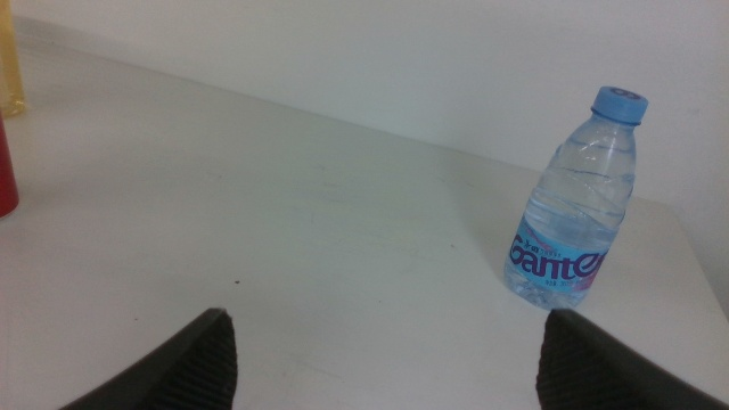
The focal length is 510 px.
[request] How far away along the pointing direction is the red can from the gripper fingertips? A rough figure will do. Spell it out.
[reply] Two hundred sixty-three millimetres
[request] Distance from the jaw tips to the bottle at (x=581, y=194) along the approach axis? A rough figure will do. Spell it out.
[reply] Two hundred twenty-nine millimetres
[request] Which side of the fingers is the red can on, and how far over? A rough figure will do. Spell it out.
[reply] Left by two hundred seventy-two millimetres
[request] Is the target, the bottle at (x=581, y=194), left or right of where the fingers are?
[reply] Right
